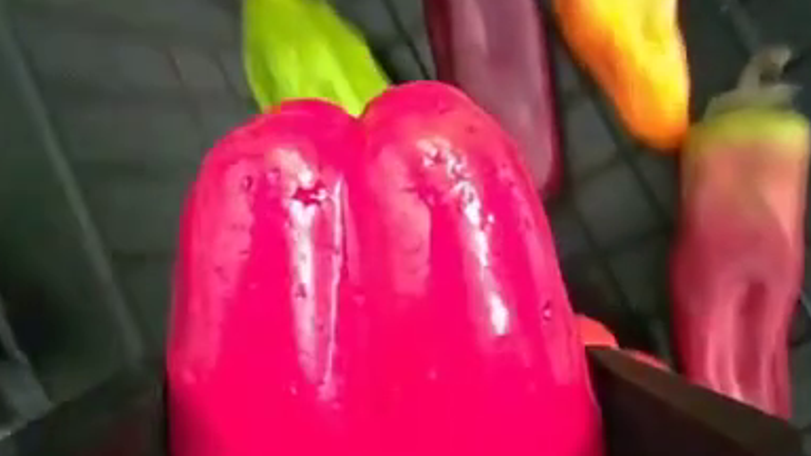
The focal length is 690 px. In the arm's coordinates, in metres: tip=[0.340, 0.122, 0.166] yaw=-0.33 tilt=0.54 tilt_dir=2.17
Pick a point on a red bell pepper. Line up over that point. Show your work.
Red bell pepper: pixel (379, 343)
Where the gripper would land: (392, 376)
Gap right in the image ≈ 0.005 m
Gap up in the image ≈ 0.009 m
Image right, in the arm's axes = (cos(yaw), sin(yaw)) = (cos(-0.33), sin(-0.33)) = (0.946, -0.324)
Image up, in the arm's axes = (-sin(yaw), cos(yaw)) = (0.324, 0.946)
Move = gap right × image right + gap up × image up = 0.005 × (0.946, -0.324) + 0.009 × (0.324, 0.946) = (0.008, 0.007) m
New position = tip + move = (0.340, 0.122) + (0.008, 0.007) = (0.348, 0.129) m
Length of the move = √(0.008² + 0.007²) = 0.011 m
Lined up already (within 0.02 m)? 0.011 < 0.02, so yes
